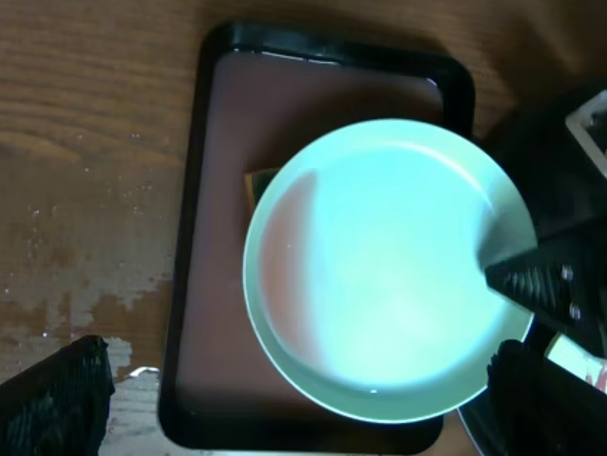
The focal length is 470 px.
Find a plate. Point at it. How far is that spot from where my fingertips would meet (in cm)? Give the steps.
Where the fingertips would meet: at (297, 363), depth ~ 9.5 cm
Plate: at (391, 210), depth ~ 30.3 cm
Ahead = object depth - fingertip depth = 30.3 - 9.5 = 20.8 cm
Right of the fingertips ~ 5.9 cm
Down from the fingertips ~ -2.6 cm
Distance = sqrt(ahead**2 + right**2 + down**2) = sqrt(20.8**2 + 5.9**2 + (-2.6)**2) = 21.8 cm
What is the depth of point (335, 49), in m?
0.33
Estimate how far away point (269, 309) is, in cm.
28.7
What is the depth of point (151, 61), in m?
0.33
